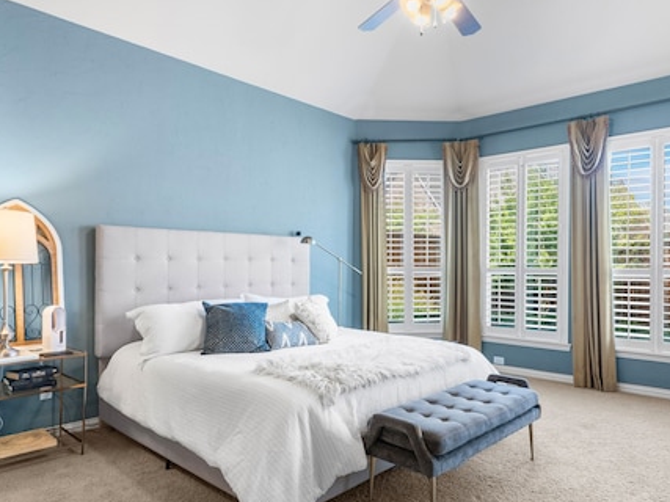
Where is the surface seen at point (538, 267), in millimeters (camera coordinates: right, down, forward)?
(2315, 191, 5359)

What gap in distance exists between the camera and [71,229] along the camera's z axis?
375cm

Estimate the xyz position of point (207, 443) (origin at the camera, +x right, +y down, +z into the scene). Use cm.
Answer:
(-66, 101, 252)

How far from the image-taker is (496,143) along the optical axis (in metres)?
5.75

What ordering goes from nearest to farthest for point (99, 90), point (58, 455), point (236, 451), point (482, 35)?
1. point (236, 451)
2. point (58, 455)
3. point (99, 90)
4. point (482, 35)

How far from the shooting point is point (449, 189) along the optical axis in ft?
19.3

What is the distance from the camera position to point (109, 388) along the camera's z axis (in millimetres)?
3556

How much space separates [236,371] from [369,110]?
408 cm

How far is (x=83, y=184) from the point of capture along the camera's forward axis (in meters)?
3.82

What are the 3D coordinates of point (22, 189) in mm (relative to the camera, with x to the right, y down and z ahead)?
(-2192, -430, 3540)

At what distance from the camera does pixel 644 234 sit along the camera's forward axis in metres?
4.72

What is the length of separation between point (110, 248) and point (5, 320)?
2.71 ft

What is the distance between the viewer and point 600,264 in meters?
4.83

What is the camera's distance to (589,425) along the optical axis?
3.73m

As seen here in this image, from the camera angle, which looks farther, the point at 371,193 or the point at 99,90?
the point at 371,193

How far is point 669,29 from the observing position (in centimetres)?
431

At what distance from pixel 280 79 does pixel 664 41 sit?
366 centimetres

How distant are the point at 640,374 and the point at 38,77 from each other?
19.1 ft

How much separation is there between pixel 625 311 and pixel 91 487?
4861 mm

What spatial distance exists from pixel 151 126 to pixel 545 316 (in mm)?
4420

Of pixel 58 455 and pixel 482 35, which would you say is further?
pixel 482 35

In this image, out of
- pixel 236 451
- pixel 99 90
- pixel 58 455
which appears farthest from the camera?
pixel 99 90
